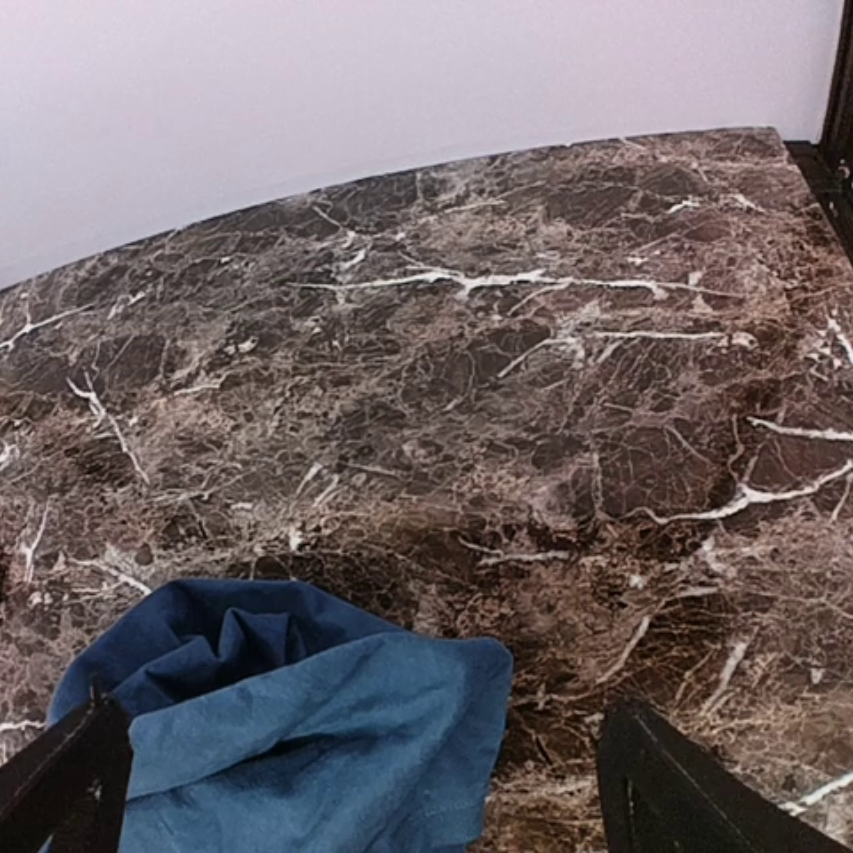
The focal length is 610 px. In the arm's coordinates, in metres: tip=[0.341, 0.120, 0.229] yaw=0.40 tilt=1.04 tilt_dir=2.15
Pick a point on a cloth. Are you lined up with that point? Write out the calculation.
Cloth: at (302, 724)
Where the gripper would land if lowered vertically: (479, 752)
Gap right in the image ≈ -0.057 m
Gap up in the image ≈ 0.011 m
Image right, in the arm's axes = (cos(yaw), sin(yaw)) = (cos(0.40), sin(0.40)) = (0.921, 0.389)
Image up, in the arm's axes = (-sin(yaw), cos(yaw)) = (-0.389, 0.921)
Move = gap right × image right + gap up × image up = -0.057 × (0.921, 0.389) + 0.011 × (-0.389, 0.921) = (-0.057, -0.012) m
New position = tip + move = (0.341, 0.120) + (-0.057, -0.012) = (0.284, 0.108) m
Distance to move = √((-0.057)² + (-0.012)²) = 0.058 m
Lined up (within 0.02 m)? 0.058 ≥ 0.02, so no
